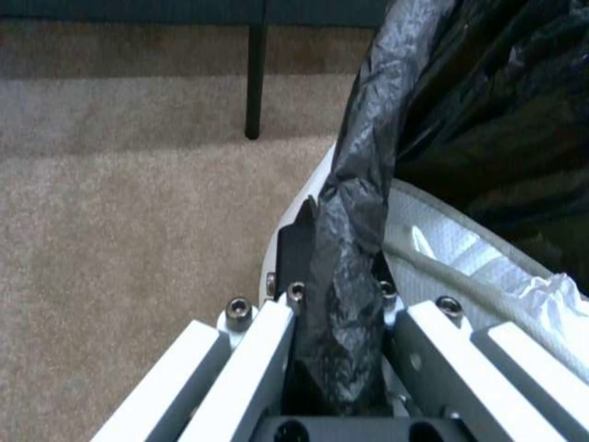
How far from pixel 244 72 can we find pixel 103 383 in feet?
1.483

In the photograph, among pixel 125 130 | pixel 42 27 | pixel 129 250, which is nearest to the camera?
pixel 129 250

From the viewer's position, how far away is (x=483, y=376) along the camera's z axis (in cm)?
6.8

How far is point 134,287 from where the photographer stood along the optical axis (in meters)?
0.407

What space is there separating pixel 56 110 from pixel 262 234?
368mm

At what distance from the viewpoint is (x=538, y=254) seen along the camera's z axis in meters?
0.189

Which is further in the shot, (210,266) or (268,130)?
(268,130)

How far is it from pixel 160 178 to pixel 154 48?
0.742 feet

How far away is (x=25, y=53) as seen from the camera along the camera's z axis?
1.685 feet

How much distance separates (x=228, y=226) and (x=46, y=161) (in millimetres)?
281

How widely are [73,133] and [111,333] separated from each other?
0.259 meters

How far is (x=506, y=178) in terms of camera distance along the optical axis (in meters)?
0.192

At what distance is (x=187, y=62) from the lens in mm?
573

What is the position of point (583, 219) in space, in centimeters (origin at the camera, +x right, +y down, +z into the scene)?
(17.0, 0.1, 17.4)

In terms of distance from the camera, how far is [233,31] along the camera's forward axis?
0.629 m

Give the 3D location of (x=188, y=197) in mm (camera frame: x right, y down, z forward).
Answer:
(-163, -24, 470)

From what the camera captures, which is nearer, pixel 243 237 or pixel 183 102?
pixel 243 237

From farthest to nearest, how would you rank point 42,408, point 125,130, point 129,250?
point 125,130 > point 129,250 > point 42,408

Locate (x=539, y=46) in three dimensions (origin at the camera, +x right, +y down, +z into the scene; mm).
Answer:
(131, -68, 158)

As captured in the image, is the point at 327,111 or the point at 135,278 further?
the point at 327,111

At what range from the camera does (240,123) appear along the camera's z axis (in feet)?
1.781

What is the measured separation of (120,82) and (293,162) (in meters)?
0.323

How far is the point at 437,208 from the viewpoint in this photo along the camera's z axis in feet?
0.661
